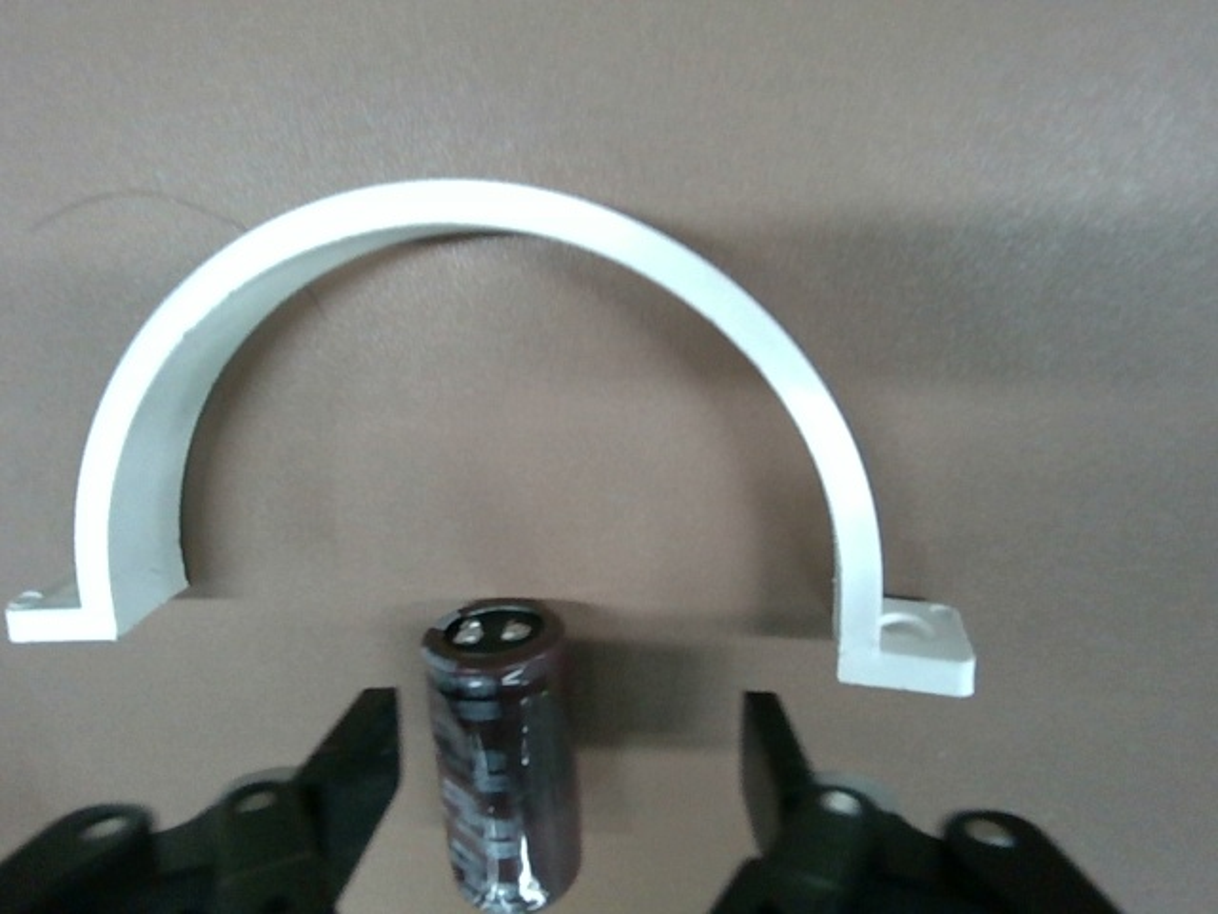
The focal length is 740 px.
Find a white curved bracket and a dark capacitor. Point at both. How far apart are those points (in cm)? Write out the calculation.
White curved bracket: pixel (476, 219), depth ≈ 12.6 cm
Dark capacitor: pixel (499, 753), depth ≈ 14.9 cm
Offset in the image plane ≈ 10.0 cm
Depth offset = 14.9 - 12.6 = 2.3 cm
Distance = sqrt(offset in the image plane^2 + depth offset^2) = sqrt(10.0^2 + 2.3^2) = 10.3 cm
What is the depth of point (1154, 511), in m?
0.152
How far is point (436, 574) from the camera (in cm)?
16.9
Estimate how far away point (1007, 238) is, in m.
0.140
